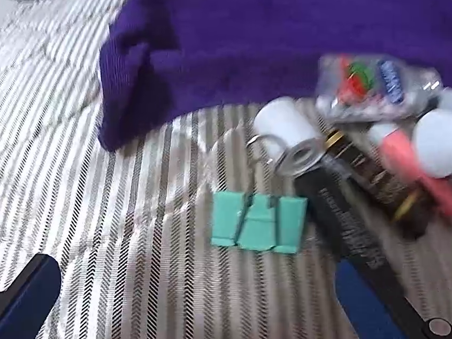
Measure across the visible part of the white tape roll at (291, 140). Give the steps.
True size ≈ 2.7 cm
Edge pixels: (265, 149), (311, 123)
Size in pixels = √((311 - 265)² + (149 - 123)²) = 53 px
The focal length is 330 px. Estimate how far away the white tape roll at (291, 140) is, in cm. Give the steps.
Distance = focal length × true size / size in pixels = 330 × 2.7 / 53 = 16.8 cm
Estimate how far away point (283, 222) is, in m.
0.14
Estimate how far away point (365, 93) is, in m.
0.16
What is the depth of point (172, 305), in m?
0.14
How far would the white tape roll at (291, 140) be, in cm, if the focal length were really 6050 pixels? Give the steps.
Distance = focal length × true size / size in pixels = 6050 × 2.7 / 53 = 308.2 cm
